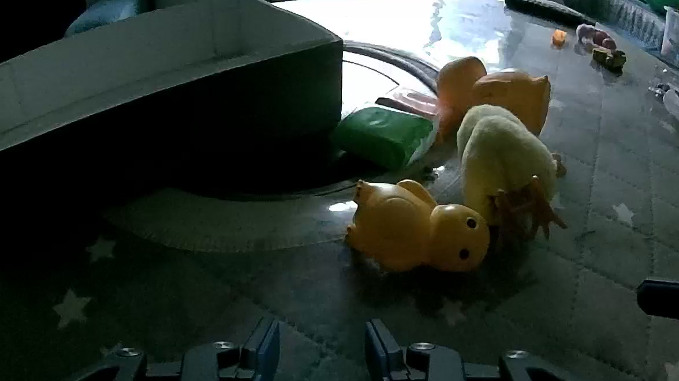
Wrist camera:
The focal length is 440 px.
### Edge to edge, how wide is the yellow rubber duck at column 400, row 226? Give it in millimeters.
37 millimeters

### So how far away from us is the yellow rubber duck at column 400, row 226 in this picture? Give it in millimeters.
189 millimeters

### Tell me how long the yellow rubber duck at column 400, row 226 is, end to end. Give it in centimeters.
6.3 centimeters

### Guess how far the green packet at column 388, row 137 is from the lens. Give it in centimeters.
26.1 centimeters

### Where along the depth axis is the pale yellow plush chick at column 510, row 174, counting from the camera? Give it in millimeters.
195 millimeters

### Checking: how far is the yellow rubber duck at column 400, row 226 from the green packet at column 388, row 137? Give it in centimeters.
9.1 centimeters

